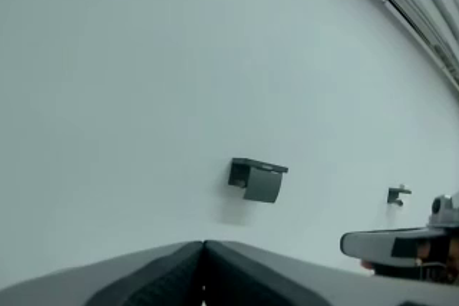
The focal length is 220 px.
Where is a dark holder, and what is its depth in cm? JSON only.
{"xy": [257, 178], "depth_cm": 67.1}
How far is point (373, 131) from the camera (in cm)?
102.6
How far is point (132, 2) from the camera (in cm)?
69.2
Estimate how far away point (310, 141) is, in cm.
86.8
